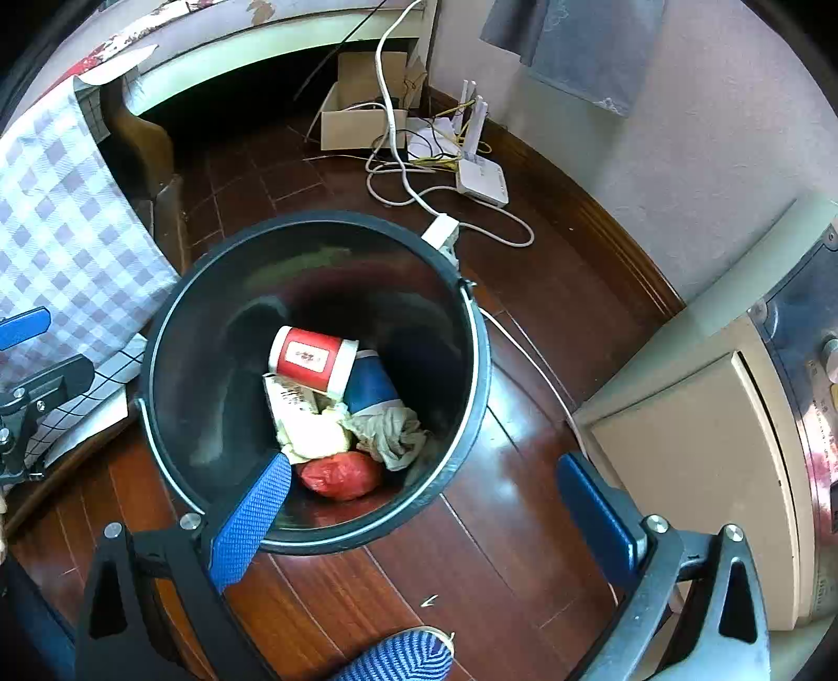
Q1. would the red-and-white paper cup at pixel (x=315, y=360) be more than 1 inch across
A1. Yep

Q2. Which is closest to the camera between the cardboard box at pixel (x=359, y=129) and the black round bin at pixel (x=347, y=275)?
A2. The black round bin

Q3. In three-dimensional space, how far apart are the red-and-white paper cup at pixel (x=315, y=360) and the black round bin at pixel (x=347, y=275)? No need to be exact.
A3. 3 inches

